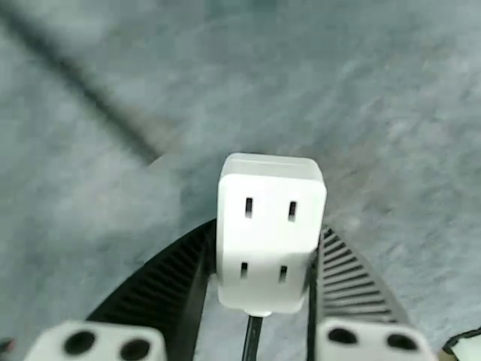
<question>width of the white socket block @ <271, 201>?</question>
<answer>Looks like 3.1 cm.</answer>
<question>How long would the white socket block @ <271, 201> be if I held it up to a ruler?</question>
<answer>That's around 5.6 cm.</answer>
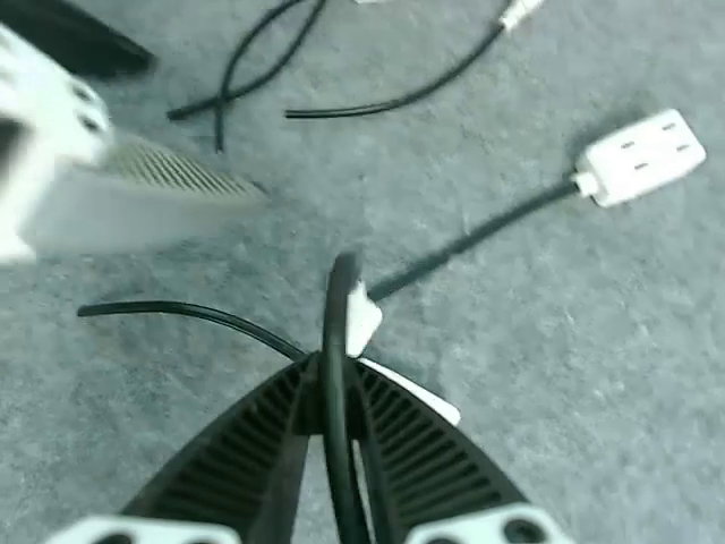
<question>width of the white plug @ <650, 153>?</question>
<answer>Looks like 3.2 cm.</answer>
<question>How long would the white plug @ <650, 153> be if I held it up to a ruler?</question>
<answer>That's around 5.6 cm.</answer>
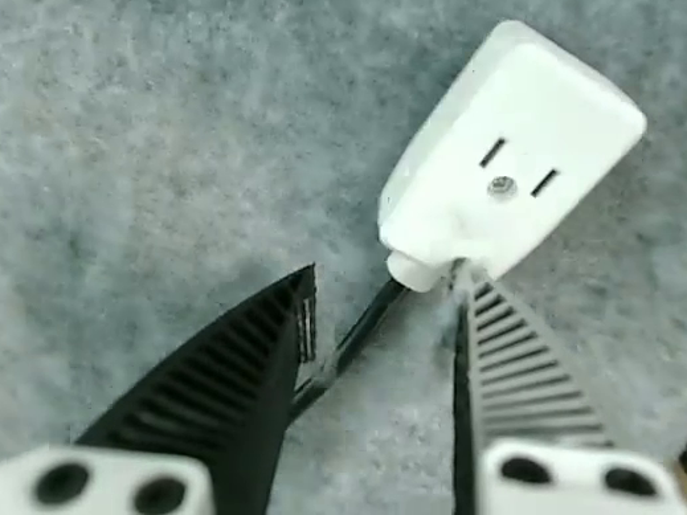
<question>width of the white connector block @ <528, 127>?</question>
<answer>Looks like 3.2 cm.</answer>
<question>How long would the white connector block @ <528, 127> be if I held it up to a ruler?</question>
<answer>That's around 5.5 cm.</answer>
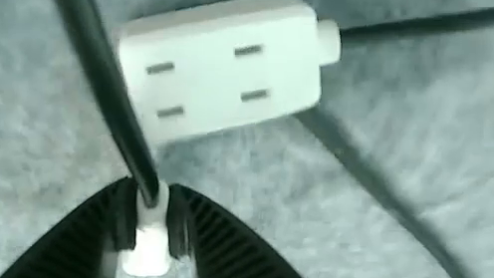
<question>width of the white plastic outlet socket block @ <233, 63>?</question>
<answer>Looks like 3.2 cm.</answer>
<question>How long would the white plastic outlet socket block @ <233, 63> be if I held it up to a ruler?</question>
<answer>That's around 5.5 cm.</answer>
